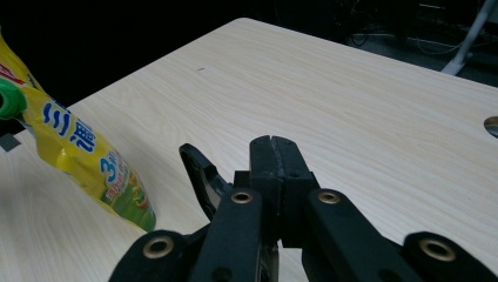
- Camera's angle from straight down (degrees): 43
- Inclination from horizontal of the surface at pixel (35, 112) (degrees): 77
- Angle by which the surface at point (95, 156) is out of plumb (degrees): 16
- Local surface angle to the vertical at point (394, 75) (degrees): 90
